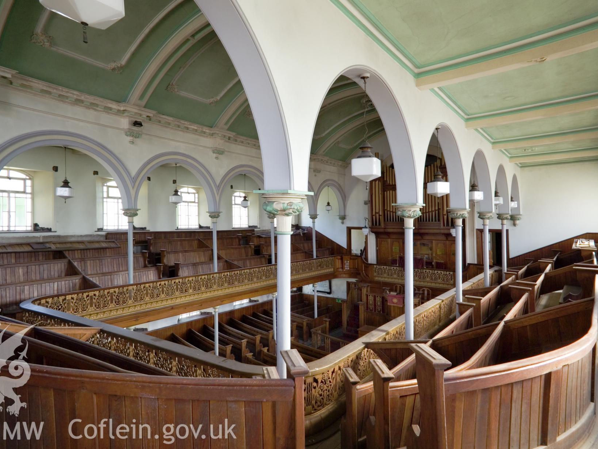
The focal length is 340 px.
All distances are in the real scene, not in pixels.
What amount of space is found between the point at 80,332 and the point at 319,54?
13.6 ft

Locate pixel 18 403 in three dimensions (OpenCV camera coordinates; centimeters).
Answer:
(-140, 90, 164)

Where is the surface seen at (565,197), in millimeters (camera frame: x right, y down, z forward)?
(11026, -1126, 14528)

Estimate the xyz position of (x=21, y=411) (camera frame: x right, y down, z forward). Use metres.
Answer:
(-1.40, 0.94, 1.65)

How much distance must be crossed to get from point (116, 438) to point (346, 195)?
1563 centimetres

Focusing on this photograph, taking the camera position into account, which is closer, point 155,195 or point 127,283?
point 127,283

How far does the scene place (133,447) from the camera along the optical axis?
156 centimetres

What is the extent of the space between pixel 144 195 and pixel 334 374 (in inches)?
461

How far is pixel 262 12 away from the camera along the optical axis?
2.95 metres

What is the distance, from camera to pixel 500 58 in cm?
499

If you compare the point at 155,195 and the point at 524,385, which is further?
the point at 155,195

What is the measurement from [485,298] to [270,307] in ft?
32.9

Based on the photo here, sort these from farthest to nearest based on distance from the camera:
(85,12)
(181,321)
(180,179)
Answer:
(180,179), (181,321), (85,12)

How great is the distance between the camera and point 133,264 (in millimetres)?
9394

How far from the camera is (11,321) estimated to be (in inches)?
141

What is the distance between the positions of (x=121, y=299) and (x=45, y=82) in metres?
4.69

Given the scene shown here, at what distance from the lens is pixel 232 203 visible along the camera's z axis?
53.6 ft

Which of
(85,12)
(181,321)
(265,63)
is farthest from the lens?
(181,321)

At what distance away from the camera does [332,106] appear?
12039 mm

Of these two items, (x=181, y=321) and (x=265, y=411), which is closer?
(x=265, y=411)

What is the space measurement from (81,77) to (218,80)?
3.18 meters

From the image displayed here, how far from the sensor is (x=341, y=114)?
12.8 meters

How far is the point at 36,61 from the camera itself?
6437 millimetres
